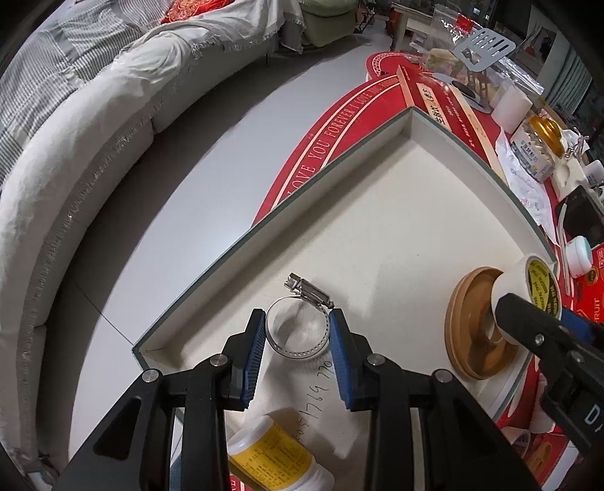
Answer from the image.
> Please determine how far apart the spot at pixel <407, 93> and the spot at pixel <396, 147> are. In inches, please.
6
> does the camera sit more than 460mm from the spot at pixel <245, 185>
Yes
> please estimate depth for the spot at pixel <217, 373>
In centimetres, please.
7
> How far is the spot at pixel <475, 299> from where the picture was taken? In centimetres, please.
12
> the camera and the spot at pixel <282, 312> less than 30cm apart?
Yes
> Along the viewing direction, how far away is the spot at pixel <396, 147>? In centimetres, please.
18
